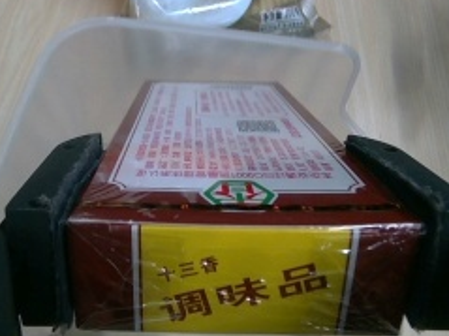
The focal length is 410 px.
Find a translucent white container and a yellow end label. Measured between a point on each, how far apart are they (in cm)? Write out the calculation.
Translucent white container: at (111, 53), depth ≈ 17.9 cm
Yellow end label: at (230, 278), depth ≈ 6.7 cm
Offset in the image plane ≈ 7.3 cm
Depth offset = 17.9 - 6.7 = 11.2 cm
Distance = √(offset in the image plane² + depth offset²) = √(7.3² + 11.2²) = 13.4 cm
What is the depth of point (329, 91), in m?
0.178
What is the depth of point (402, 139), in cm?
24.9
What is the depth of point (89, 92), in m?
0.186
